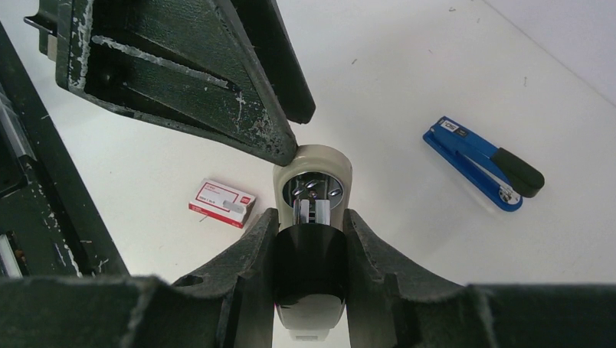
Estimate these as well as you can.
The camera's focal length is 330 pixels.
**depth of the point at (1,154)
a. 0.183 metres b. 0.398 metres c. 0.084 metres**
b.

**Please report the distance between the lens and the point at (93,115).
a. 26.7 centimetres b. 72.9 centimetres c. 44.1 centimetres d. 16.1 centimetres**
c.

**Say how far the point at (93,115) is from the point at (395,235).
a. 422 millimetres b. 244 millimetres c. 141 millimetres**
a.

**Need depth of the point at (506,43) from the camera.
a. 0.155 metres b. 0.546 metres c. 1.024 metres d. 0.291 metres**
b.

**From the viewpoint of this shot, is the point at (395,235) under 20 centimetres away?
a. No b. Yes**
a.

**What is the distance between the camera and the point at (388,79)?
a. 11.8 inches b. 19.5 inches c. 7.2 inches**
b.

